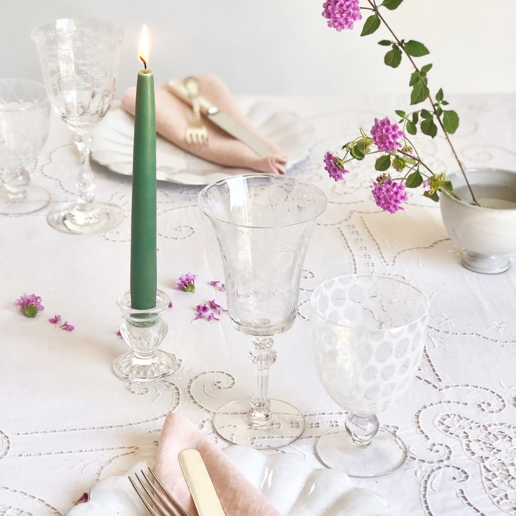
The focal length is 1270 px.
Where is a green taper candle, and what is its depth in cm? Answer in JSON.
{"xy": [145, 192], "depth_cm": 100.9}
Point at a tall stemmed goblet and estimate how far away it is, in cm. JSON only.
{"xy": [262, 287], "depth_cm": 98.0}
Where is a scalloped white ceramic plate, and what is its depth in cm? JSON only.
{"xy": [296, 495], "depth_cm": 93.1}
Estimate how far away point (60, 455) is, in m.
0.990
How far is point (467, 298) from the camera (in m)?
1.192
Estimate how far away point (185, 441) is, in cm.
96.0
